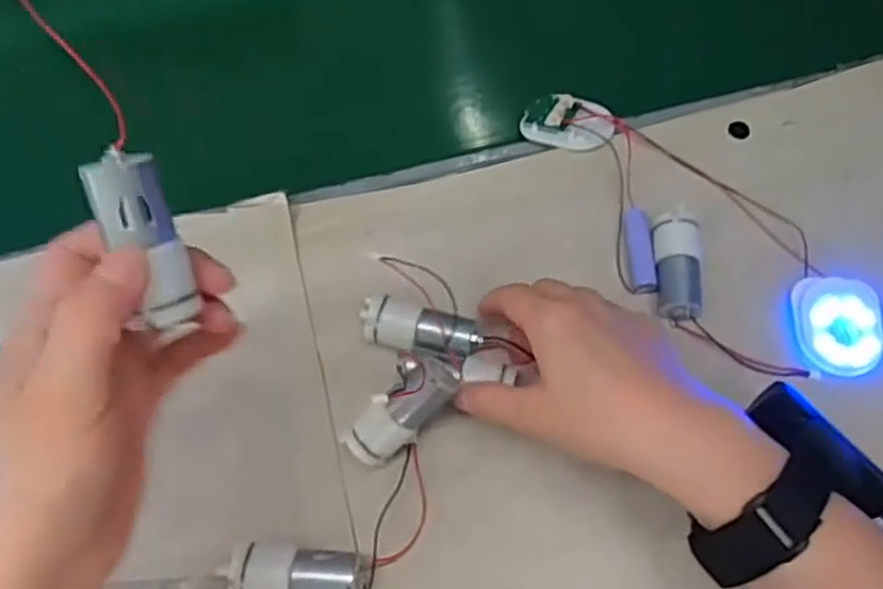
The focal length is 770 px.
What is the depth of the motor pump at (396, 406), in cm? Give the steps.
Opposite edges: (442, 360), (363, 464)
Real size ≈ 6.6 cm
Size in the image = √((442 - 363)² + (464 - 360)²) = 131 px
Distance from the camera = focal length × real size / size in the image = 770 × 6.6 / 131 = 38.8 cm
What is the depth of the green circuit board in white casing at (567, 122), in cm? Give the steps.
Opposite edges: (524, 110), (613, 136)
Real size ≈ 6.0 cm
Size in the image = √((613 - 524)² + (136 - 110)²) = 93 px
Distance from the camera = focal length × real size / size in the image = 770 × 6.0 / 93 = 49.7 cm
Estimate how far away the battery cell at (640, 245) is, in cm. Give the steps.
Opposite edges: (635, 207), (644, 293)
Real size ≈ 5.1 cm
Size in the image = √((644 - 635)² + (293 - 207)²) = 86 px
Distance from the camera = focal length × real size / size in the image = 770 × 5.1 / 86 = 45.7 cm
